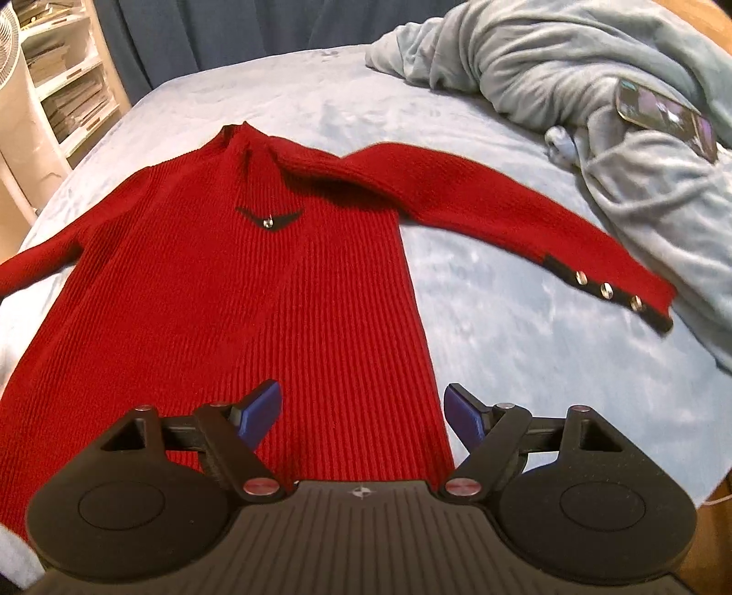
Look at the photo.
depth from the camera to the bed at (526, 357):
0.256 meters
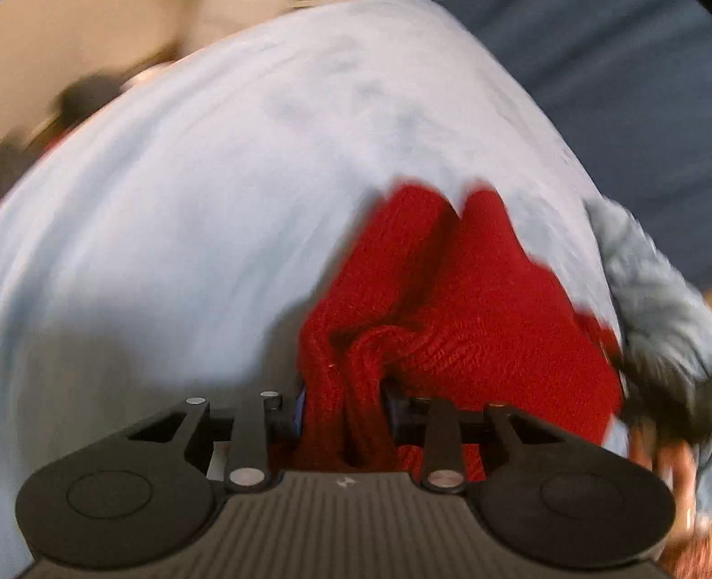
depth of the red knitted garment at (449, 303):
0.169 meters
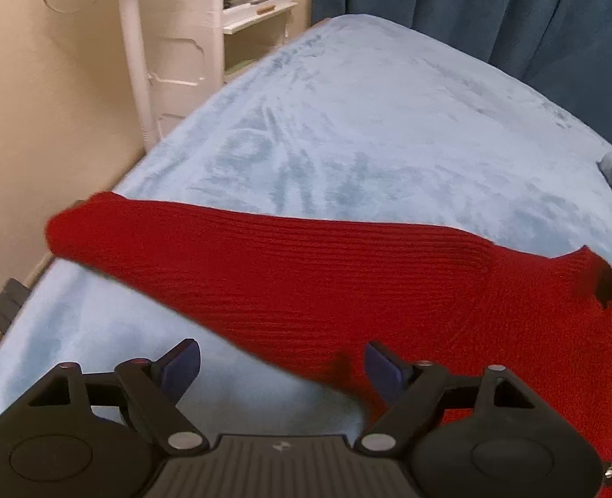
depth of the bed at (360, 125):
0.397 meters
